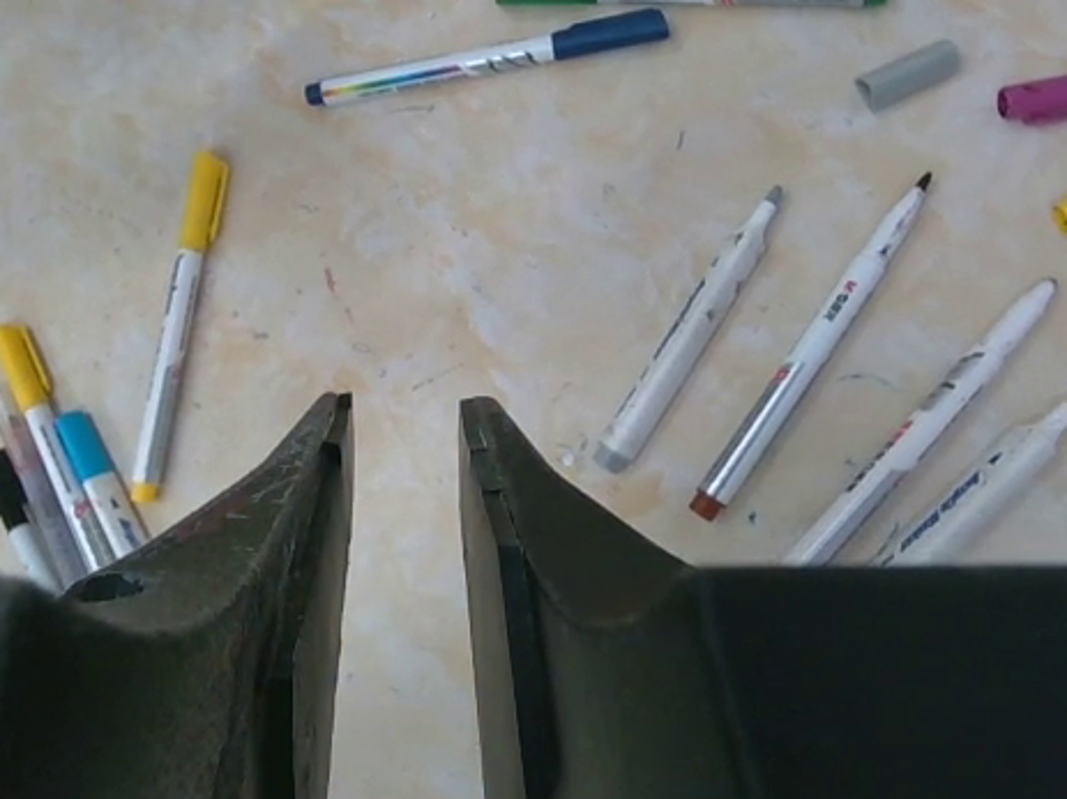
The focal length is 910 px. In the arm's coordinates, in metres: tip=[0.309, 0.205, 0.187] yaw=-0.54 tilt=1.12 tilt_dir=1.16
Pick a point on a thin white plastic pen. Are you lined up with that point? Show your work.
Thin white plastic pen: pixel (978, 367)
Going straight down, the gripper lands at: (547, 456)
Offset right in the image ~ 0.135 m
Offset up in the image ~ 0.025 m
Image right, in the arm's axes = (cos(yaw), sin(yaw)) = (cos(-0.54), sin(-0.54)) = (0.858, -0.514)
Image up, in the arm's axes = (-sin(yaw), cos(yaw)) = (0.514, 0.858)
Move = offset right * image right + offset up * image up = 0.135 * (0.858, -0.514) + 0.025 * (0.514, 0.858) = (0.129, -0.048) m
Target = tip + move = (0.309, 0.205) + (0.129, -0.048) = (0.438, 0.157) m
Length of the move = sqrt(0.129**2 + (-0.048)**2) = 0.138 m
Lined up (within 0.02 m)? 0.138 >= 0.02, so no
